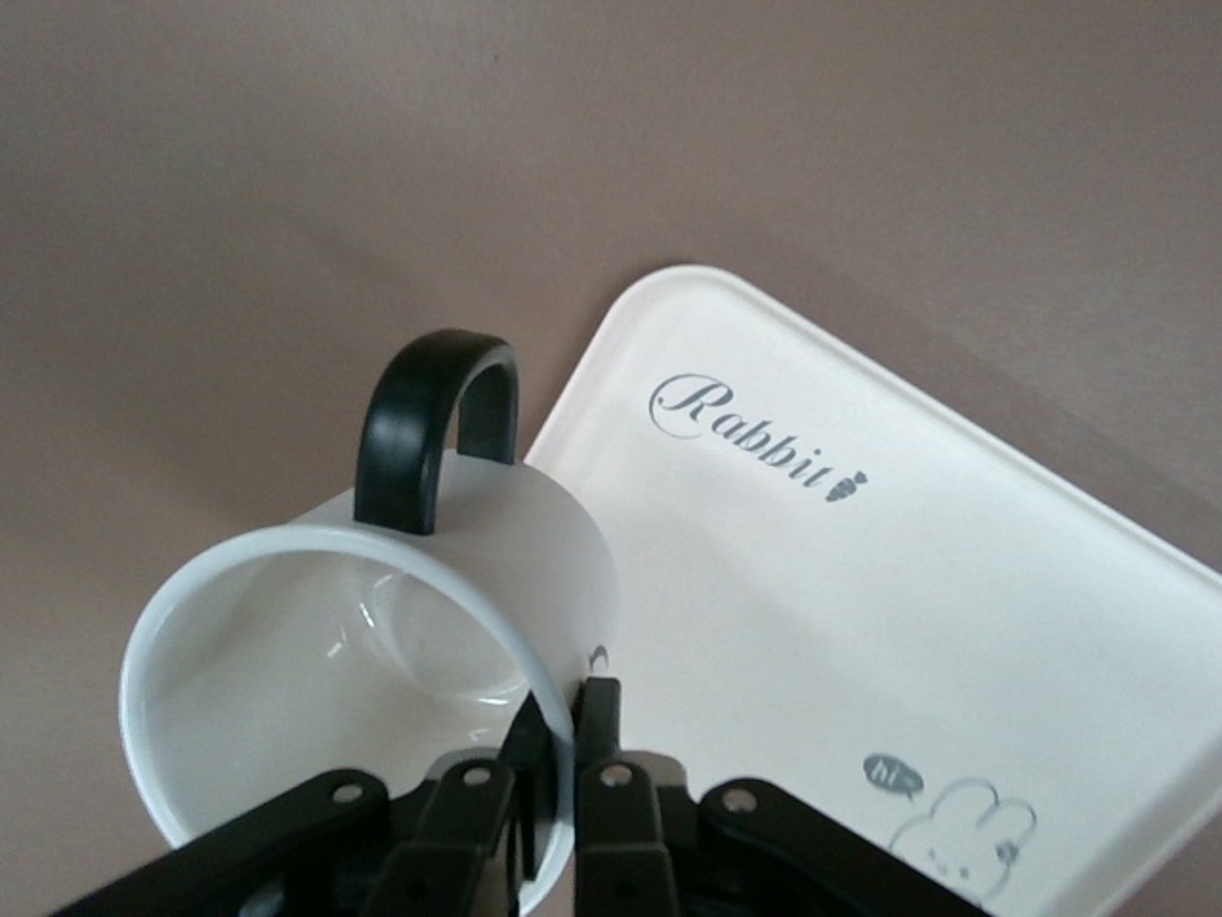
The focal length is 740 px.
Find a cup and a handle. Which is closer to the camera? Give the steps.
Cup: at (375, 631), depth ≈ 20.6 cm
Handle: at (451, 367), depth ≈ 14.7 cm
Compare the depths: 14.7 < 20.6
Closer to the camera: handle
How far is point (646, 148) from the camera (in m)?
0.26
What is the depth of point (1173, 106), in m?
0.24
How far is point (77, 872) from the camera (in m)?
0.37
